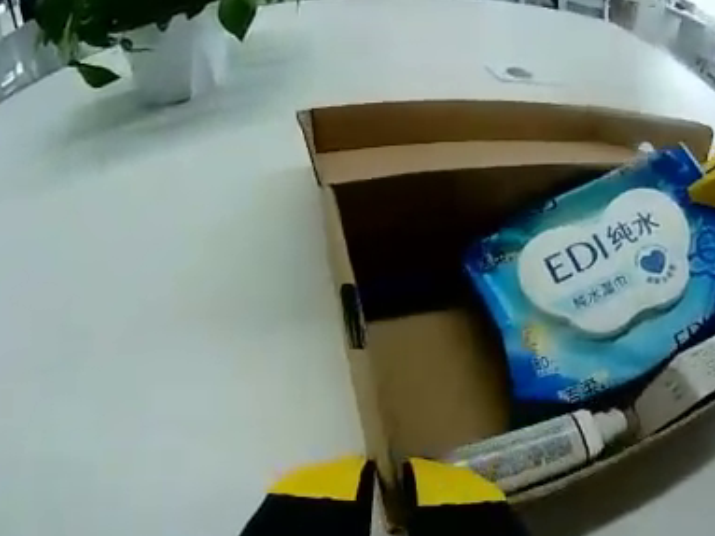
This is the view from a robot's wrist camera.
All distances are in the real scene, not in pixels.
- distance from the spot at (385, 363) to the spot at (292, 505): 147 mm
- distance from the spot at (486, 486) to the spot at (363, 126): 298 mm
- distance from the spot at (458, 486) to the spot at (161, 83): 552 mm
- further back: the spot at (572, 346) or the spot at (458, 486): the spot at (572, 346)
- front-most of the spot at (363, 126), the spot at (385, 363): the spot at (385, 363)
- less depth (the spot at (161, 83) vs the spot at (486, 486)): the spot at (486, 486)
